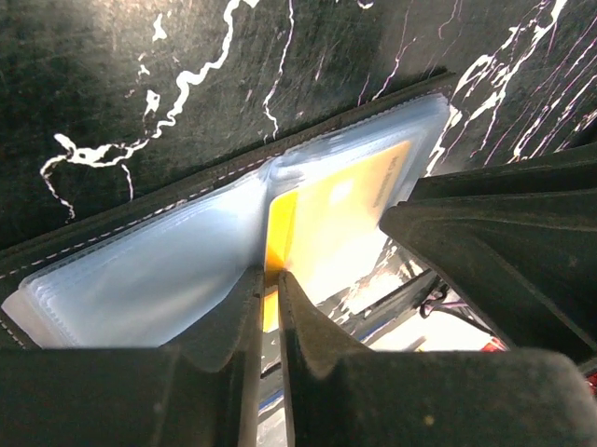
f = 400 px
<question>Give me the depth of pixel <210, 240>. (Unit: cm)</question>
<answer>It's about 11.0 centimetres away.</answer>
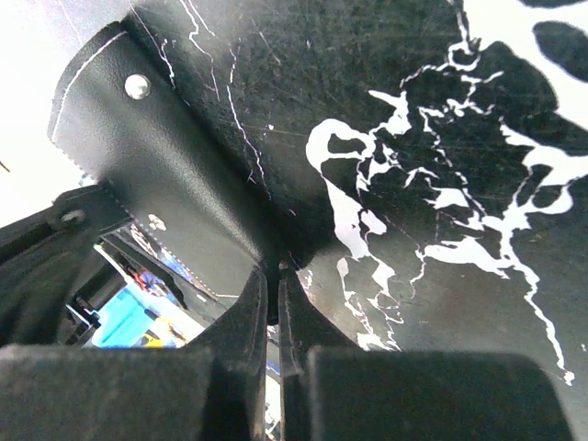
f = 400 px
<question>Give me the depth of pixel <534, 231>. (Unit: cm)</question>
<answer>It's about 7.5 centimetres away.</answer>
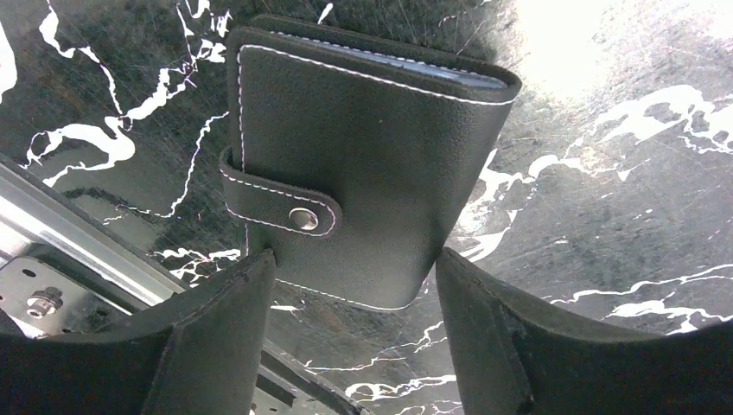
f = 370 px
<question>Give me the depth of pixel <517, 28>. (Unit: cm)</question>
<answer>It's about 10.1 centimetres away.</answer>
